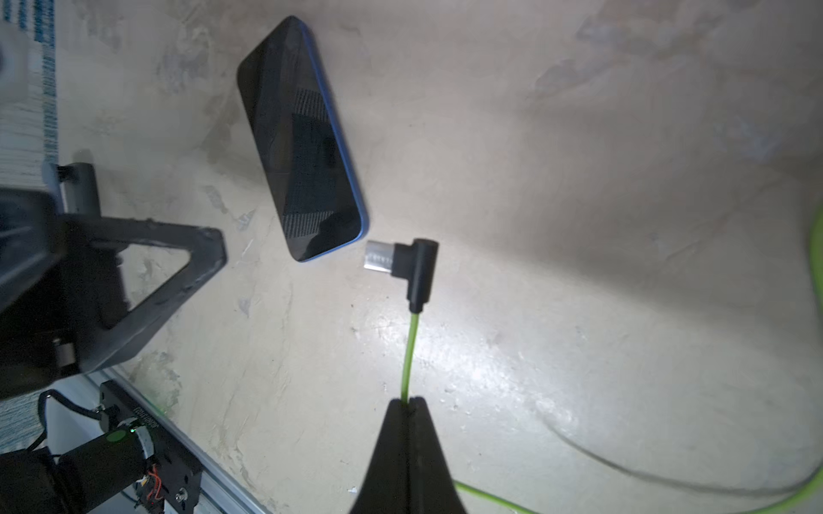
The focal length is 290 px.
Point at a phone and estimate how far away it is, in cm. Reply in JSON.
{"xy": [281, 81], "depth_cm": 21.1}
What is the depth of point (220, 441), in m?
0.30
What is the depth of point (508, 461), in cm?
17.8
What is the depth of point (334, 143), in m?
0.20
